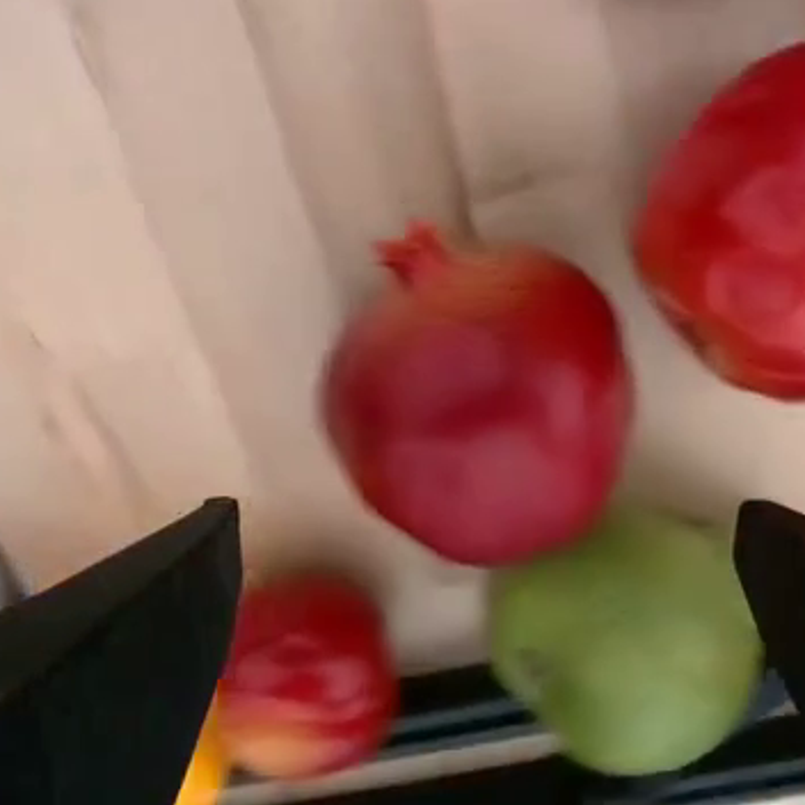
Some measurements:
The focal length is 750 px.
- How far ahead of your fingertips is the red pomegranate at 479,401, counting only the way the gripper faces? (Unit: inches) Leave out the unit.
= 1.7
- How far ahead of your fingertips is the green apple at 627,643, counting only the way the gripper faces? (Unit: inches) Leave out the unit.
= 2.2
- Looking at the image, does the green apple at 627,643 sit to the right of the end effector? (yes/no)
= Yes.
